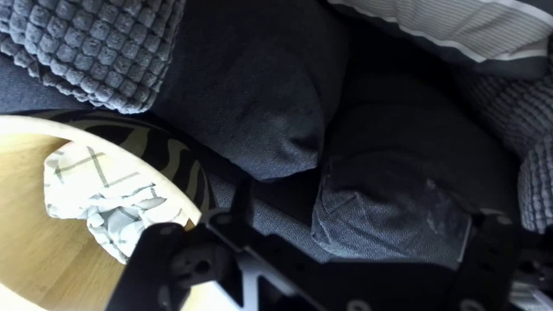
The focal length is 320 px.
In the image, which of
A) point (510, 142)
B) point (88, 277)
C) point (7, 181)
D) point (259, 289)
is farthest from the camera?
point (510, 142)

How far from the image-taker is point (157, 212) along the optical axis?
0.38 meters

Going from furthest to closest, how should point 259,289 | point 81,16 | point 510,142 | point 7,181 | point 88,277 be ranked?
point 510,142 > point 88,277 > point 7,181 > point 81,16 > point 259,289

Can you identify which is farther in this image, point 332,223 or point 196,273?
point 332,223

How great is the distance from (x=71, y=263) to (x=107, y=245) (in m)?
0.06

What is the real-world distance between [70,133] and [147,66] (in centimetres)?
9.4

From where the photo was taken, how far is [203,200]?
1.005ft

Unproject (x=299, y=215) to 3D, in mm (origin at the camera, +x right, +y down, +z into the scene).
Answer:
(32, 91, 488)

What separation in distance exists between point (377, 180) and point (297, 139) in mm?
122

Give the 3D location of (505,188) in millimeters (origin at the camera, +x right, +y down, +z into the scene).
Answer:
(334, 48, 467)

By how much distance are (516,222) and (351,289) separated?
483 mm

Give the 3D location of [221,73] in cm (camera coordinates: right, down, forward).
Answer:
(-7.1, -10.4, 39.6)

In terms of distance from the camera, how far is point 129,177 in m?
0.36

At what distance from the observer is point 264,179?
1.557 feet

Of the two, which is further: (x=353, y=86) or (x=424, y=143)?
(x=353, y=86)

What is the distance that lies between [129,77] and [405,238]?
0.37 metres

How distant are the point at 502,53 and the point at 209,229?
0.57 meters

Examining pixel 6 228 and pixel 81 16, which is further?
pixel 6 228

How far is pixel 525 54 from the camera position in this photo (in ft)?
1.56

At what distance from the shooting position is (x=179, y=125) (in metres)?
0.43

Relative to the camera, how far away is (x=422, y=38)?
1.818ft

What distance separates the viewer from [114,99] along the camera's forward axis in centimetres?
21.3

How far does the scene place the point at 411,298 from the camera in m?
0.08
